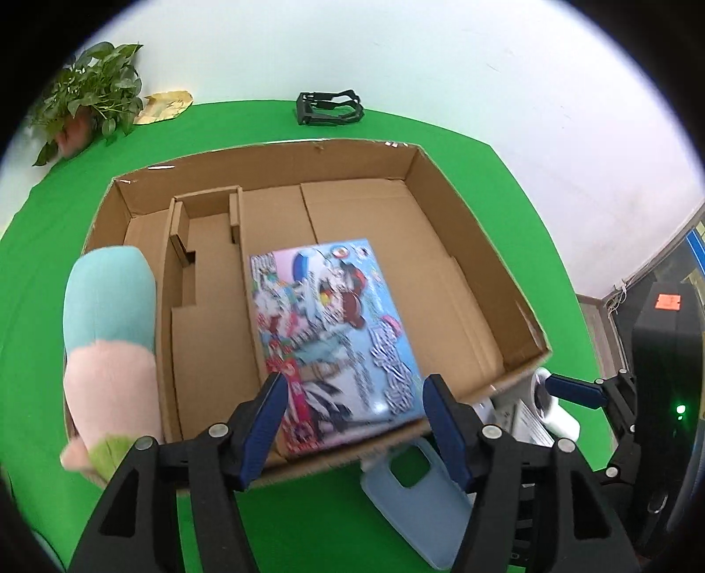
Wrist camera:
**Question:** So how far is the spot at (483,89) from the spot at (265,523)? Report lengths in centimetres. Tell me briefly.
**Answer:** I'd say 97.7cm.

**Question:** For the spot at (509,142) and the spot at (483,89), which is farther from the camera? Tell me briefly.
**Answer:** the spot at (509,142)

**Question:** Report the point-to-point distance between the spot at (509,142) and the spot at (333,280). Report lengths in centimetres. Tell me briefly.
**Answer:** Close to 84.1cm.

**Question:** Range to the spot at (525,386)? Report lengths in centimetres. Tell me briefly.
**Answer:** About 22.2cm.

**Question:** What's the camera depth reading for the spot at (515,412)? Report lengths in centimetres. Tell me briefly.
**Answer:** Estimated at 20.3cm.

